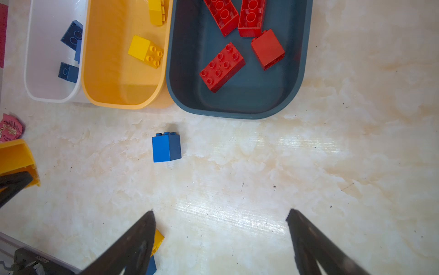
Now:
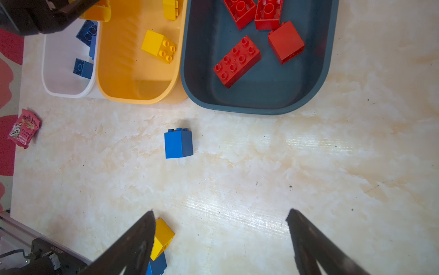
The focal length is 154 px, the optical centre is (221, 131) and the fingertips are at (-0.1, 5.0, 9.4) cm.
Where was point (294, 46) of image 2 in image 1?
[275, 53]
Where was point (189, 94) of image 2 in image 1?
[175, 99]
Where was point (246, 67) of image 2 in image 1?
[231, 72]
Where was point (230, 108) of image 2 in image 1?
[216, 113]
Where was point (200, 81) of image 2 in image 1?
[186, 86]
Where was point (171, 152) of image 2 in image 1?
[159, 156]
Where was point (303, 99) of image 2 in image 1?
[283, 102]
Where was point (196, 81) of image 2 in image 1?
[182, 85]
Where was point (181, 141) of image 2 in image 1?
[169, 145]
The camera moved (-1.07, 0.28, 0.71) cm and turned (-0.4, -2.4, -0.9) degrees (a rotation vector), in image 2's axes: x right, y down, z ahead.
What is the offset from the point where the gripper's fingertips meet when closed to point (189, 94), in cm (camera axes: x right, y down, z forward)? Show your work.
Same point in image 1: (175, 99)
Lens distortion: small
Without the rotation = (175, 99) rotated by (0.4, 2.4, 0.9) degrees = (182, 98)
Disparity in x = 182 − 189 = -7 px, too small to triangulate
Depth by eye ≈ 19.0 cm
Right of the camera ≈ -4.0 cm
Down from the camera ≈ -4.3 cm
Offset = (right, down, depth) − fingertips = (-4.0, -4.3, 19.0) − (-0.1, 5.0, 9.4) = (-3.9, -9.3, 9.6) cm
Between the fingers? no
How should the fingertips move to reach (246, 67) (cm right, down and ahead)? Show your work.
Same point in image 1: (231, 72)
Lens distortion: small
Without the rotation = (231, 72) rotated by (0.4, 2.4, 0.9) degrees = (238, 71)
Disparity in x = 238 − 246 = -8 px, too small to triangulate
Depth by eye ≈ 21.8 cm
Right of the camera ≈ 3.5 cm
Down from the camera ≈ -8.6 cm
Offset = (right, down, depth) − fingertips = (3.5, -8.6, 21.8) − (-0.1, 5.0, 9.4) = (3.6, -13.6, 12.4) cm
Between the fingers? no
